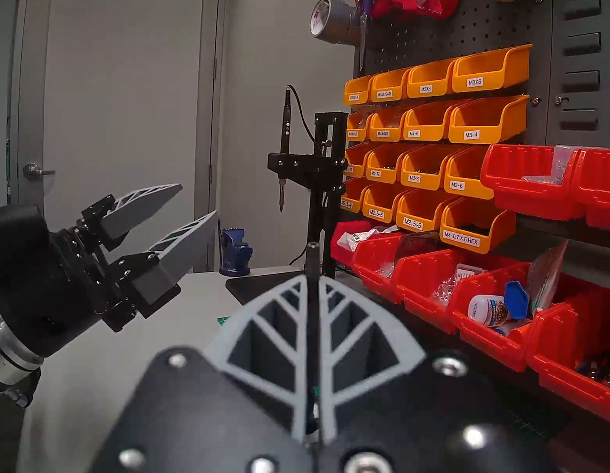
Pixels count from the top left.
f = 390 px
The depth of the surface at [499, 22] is 53.0 centimeters.
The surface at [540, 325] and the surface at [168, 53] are 227.7 centimeters apart.
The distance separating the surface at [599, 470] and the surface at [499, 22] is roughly 60.9 centimeters.
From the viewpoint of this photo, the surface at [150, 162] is 216.9 centimeters away.
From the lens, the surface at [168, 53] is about 204.6 centimeters away.
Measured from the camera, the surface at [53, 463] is 33.3 centimeters away.
